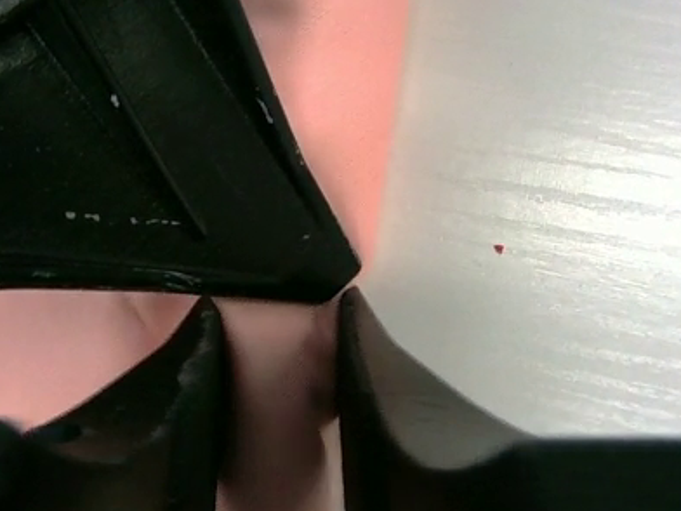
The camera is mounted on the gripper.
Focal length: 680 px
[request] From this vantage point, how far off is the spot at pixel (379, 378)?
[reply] 9.9cm
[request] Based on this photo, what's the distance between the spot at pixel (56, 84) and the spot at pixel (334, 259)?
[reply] 6.4cm
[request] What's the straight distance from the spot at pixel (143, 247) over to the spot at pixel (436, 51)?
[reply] 8.4cm
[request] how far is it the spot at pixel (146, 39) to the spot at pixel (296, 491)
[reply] 9.9cm
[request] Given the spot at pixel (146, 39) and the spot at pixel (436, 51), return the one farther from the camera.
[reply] The spot at pixel (436, 51)
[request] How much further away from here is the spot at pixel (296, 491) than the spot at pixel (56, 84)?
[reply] 5.6cm
